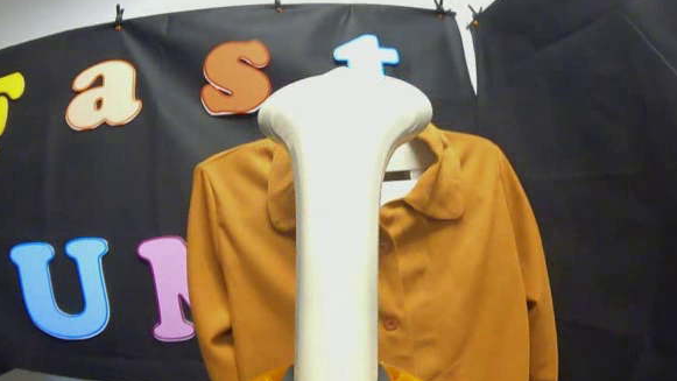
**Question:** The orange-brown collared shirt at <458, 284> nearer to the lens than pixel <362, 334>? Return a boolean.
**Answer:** False

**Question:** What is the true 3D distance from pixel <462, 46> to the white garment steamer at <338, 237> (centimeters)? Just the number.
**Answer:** 134.2

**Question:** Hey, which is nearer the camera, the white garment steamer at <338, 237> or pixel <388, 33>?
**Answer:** white garment steamer at <338, 237>

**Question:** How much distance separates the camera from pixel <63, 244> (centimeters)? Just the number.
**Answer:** 80.0

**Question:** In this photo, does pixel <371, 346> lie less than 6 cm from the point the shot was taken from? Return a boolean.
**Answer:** False

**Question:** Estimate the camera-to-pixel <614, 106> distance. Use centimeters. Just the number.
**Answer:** 65.0

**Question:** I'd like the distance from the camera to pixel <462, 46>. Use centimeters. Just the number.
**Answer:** 123.5

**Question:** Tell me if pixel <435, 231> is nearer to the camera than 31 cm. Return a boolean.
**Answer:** False

